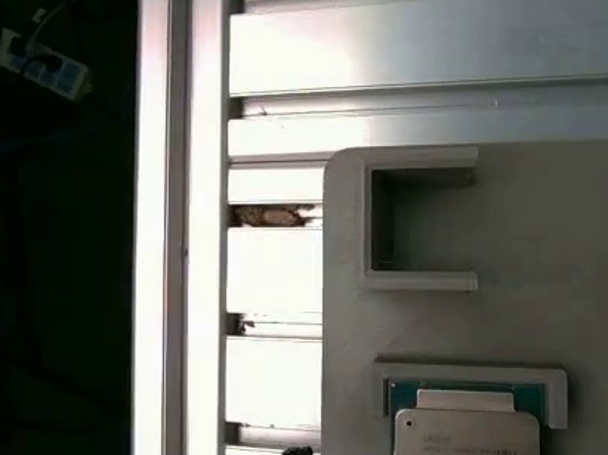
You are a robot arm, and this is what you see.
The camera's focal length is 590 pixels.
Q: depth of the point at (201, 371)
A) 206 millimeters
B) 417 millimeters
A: A
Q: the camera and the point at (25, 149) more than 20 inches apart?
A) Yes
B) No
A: A
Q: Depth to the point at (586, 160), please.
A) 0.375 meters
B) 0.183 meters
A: B
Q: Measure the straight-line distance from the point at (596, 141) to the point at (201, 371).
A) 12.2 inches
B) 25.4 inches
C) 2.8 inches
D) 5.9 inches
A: D
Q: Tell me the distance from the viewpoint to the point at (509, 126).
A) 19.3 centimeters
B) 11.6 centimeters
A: A
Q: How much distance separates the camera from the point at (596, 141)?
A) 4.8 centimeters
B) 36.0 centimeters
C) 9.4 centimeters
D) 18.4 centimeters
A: D
